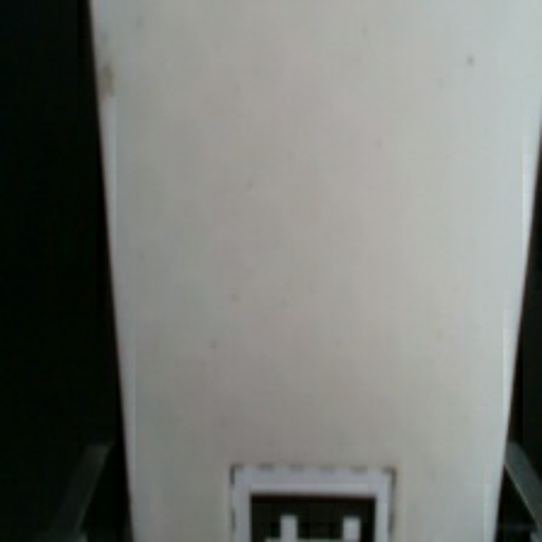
Q: Estimate how far from the lens the point at (27,313) is.
(A) 22.1 cm
(B) 37.3 cm
(C) 106.1 cm
(D) 62.9 cm
A: A
Q: What distance separates the point at (15,519) from the camera?
(A) 11.6 cm
(B) 49.1 cm
(C) 101.1 cm
(D) 23.9 cm
A: D
Q: Distance from the point at (39,417) to the point at (15,519)?
(A) 6.5 cm
(B) 2.9 cm
(C) 4.3 cm
(D) 1.9 cm
A: C
Q: I'm checking: the point at (6,73) further than 30 cm from the camera?
(A) Yes
(B) No
A: B
Q: I'd like the distance from the camera to the point at (88,156).
(A) 21.2 cm
(B) 36.8 cm
A: A
